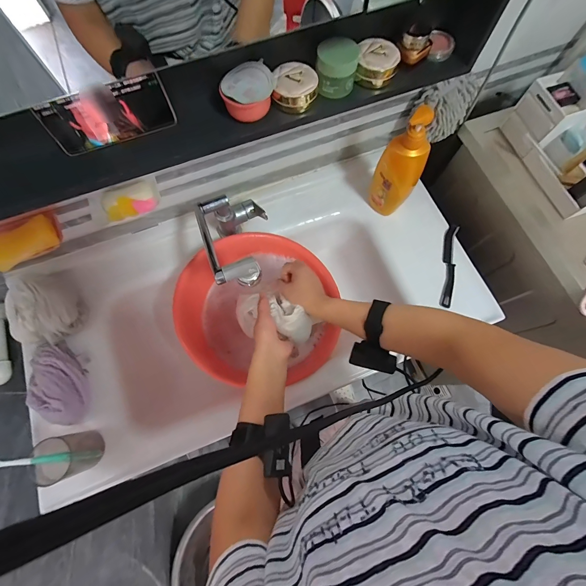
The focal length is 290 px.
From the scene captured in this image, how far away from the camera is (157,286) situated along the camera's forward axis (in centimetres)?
76.8

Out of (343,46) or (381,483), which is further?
(343,46)

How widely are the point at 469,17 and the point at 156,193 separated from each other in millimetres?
597

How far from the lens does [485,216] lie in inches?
27.49

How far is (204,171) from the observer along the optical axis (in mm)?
622

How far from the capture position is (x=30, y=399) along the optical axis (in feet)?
1.908

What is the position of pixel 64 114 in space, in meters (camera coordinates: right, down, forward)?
(-0.310, -0.242, 0.400)

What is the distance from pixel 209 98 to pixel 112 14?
40.2 cm

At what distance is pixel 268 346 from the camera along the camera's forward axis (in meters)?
0.466

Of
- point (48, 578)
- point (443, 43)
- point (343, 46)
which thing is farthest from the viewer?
point (48, 578)

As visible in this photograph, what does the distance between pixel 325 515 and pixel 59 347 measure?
65.7cm

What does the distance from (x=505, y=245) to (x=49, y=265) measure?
101.2cm

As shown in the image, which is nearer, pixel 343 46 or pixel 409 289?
pixel 343 46

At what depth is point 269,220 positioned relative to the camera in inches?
31.69

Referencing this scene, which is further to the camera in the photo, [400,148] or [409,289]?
[409,289]

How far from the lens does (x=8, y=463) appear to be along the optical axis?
47.7 cm

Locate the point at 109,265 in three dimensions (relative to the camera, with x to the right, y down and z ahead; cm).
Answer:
(-44.5, -6.8, 71.3)

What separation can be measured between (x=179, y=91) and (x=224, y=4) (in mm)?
351

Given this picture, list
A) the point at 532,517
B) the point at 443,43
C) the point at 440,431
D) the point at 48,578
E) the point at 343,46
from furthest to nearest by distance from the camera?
the point at 48,578, the point at 443,43, the point at 343,46, the point at 440,431, the point at 532,517

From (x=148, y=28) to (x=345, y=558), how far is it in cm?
94.8

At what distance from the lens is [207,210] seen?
22.48 inches

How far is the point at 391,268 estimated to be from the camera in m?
0.753

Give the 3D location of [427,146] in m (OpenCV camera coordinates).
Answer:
(0.258, -0.282, 0.566)
